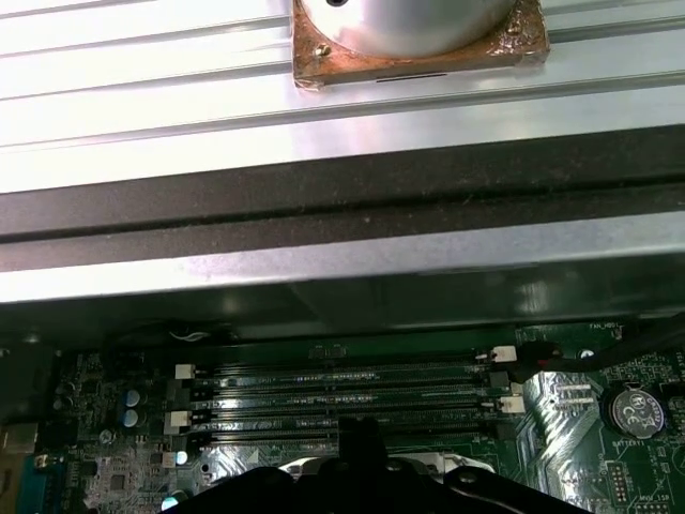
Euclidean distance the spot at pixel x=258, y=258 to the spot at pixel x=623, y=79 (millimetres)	280
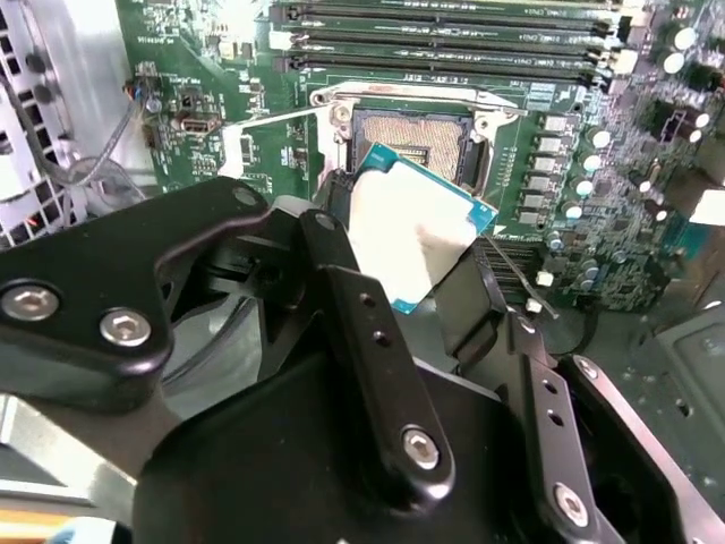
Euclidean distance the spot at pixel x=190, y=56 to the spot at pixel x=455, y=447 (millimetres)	220
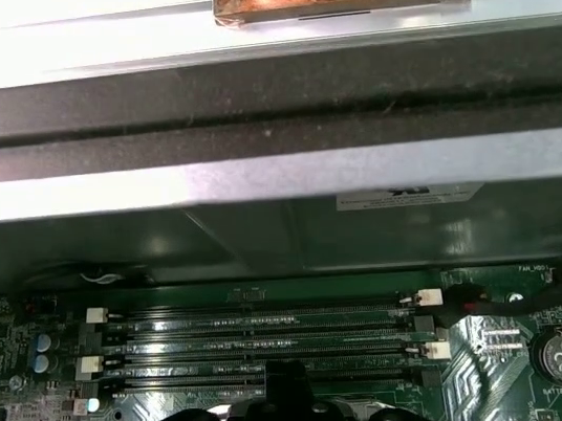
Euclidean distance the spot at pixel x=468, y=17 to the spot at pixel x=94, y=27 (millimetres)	235
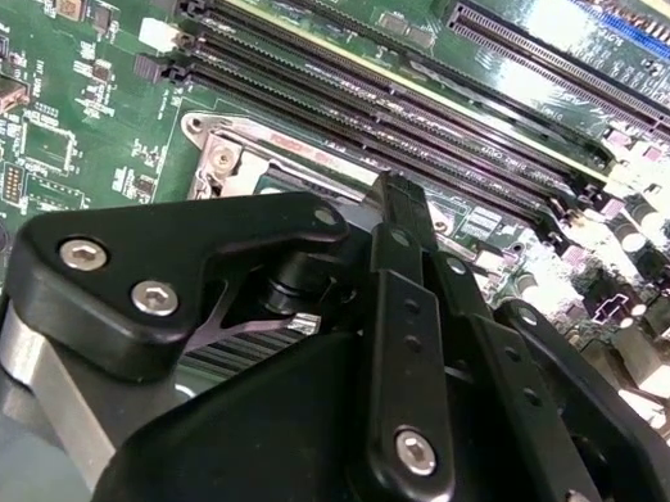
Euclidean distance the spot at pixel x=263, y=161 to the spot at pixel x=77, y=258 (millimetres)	101
